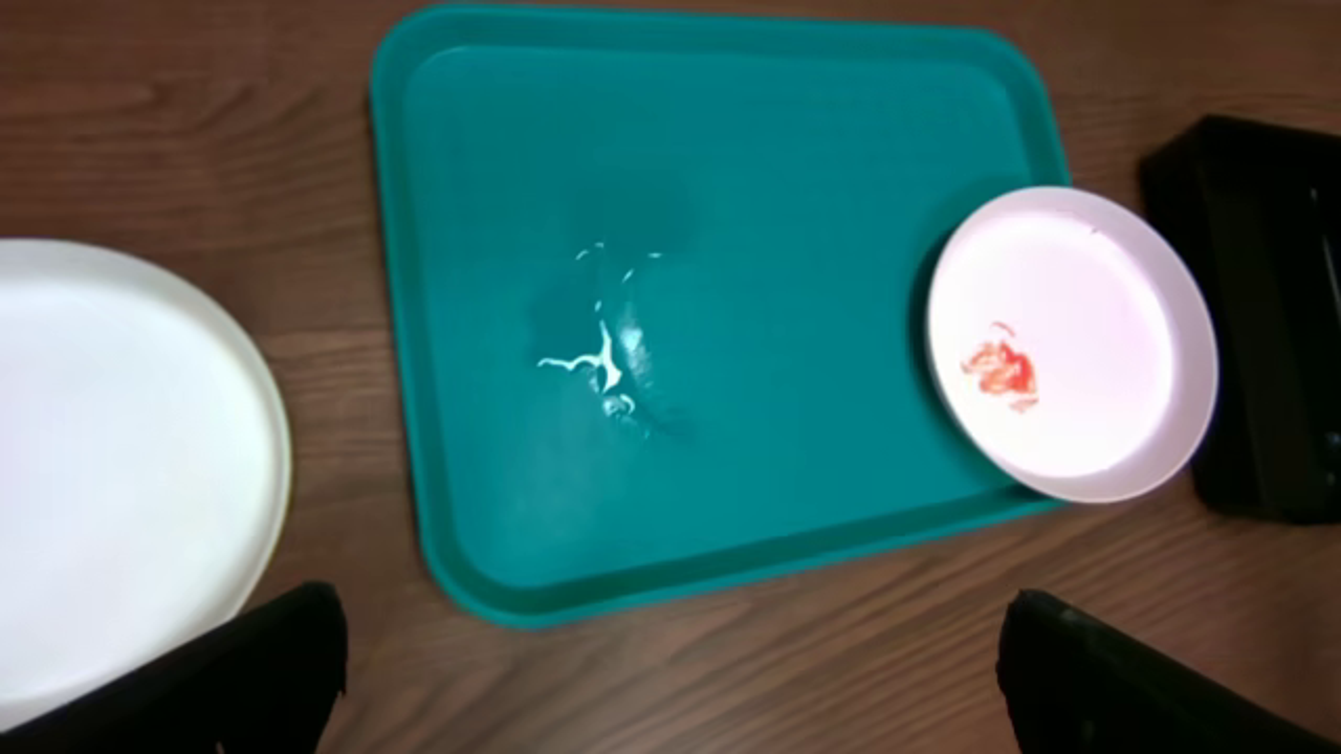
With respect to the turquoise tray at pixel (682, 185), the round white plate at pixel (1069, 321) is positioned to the right in the frame.
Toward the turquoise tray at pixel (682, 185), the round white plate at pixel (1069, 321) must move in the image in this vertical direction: up.
